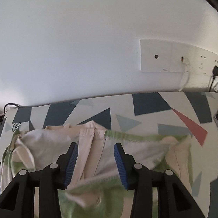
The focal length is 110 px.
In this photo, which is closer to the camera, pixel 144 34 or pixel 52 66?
pixel 144 34

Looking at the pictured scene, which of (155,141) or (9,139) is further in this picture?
(9,139)

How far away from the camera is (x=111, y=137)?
217mm

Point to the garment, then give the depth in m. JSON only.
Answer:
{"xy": [90, 142], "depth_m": 0.218}

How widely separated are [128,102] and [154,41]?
0.170 m

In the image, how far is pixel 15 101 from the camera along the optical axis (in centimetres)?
31.9

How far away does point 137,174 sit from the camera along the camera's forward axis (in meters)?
0.068

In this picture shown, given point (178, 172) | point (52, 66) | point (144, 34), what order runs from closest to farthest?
point (178, 172)
point (144, 34)
point (52, 66)

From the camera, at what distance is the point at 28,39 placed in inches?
6.57

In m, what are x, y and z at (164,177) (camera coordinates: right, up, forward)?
(0.044, -0.050, 0.061)

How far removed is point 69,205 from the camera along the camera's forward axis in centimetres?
12.3

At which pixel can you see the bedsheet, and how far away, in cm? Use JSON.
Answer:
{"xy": [149, 105], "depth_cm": 26.6}

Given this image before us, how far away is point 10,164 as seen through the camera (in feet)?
0.519

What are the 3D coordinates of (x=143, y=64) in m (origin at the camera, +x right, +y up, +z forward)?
(0.088, 0.111, 0.242)

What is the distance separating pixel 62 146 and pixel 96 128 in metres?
0.090

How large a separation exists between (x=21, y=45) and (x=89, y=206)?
388 millimetres

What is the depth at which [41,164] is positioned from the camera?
0.593 feet

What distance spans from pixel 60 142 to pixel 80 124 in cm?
6.6

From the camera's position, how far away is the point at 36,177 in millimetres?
55
